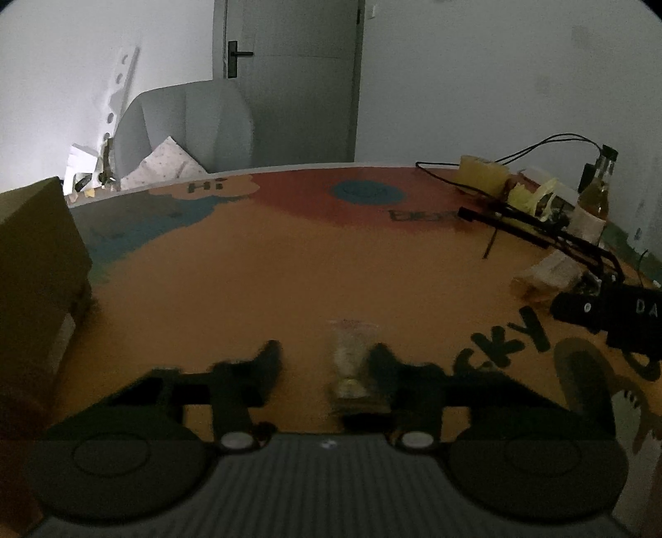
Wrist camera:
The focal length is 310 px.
pixel column 199, row 420 behind pixel column 415, row 392 (depth) (cm): 4.9
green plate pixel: No green plate in view
far object the orange table mat at column 269, row 281 vs pixel column 384, row 103: pixel column 384, row 103
grey chair position in the image: column 186, row 128
pixel column 173, row 60 ↔ pixel column 275, row 46 distance (cm): 59.3
